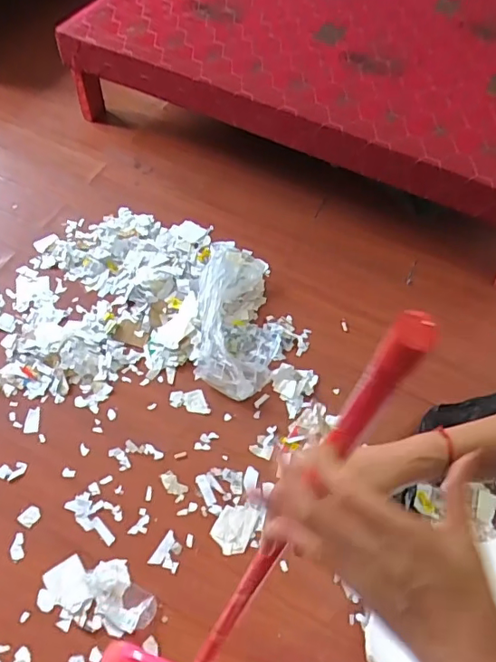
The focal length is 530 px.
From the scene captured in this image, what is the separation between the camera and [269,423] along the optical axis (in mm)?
1399

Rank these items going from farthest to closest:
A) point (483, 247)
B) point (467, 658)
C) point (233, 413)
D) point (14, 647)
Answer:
point (483, 247) → point (233, 413) → point (14, 647) → point (467, 658)

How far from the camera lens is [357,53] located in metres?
1.660

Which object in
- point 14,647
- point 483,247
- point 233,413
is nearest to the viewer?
point 14,647

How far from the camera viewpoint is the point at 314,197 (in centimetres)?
171.8

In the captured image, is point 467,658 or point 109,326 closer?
point 467,658

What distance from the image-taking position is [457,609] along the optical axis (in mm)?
296

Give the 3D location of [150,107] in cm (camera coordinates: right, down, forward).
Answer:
(-34.5, -79.5, 185.1)

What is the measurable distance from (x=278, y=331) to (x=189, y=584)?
2.299ft

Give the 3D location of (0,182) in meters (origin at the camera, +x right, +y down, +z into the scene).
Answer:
(-0.824, -0.496, 1.730)

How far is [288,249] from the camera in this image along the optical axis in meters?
1.644

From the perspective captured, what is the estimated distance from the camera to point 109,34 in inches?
65.71

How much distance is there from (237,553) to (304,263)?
850 mm

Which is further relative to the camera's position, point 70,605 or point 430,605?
point 70,605

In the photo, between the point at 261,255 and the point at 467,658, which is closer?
the point at 467,658

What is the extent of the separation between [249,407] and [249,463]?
146 mm

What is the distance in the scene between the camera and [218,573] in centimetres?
119.8

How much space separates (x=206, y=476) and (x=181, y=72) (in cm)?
119.7

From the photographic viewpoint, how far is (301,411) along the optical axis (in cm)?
141.3

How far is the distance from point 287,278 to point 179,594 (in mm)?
909

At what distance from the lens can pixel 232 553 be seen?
122.8cm

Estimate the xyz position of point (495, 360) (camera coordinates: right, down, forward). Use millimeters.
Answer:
(816, 97, 1756)

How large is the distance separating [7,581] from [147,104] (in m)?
1.523
